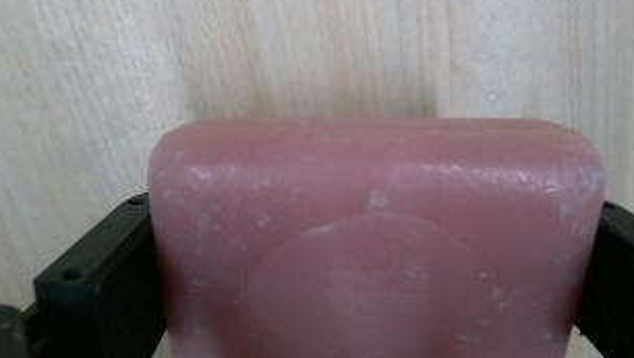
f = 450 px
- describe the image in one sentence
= A close-up from above of a pink, rounded-corner block that looks like a soap bar, between two black gripper fingers over a light wood-grain surface.
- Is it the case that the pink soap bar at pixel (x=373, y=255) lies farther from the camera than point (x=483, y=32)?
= no
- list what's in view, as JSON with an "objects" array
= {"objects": ["pink soap-like bar", "black gripper fingers", "light wood-grain surface"]}
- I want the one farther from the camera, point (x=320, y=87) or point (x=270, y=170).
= point (x=320, y=87)
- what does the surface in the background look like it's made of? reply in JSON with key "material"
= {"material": "light wood or wood-look laminate"}
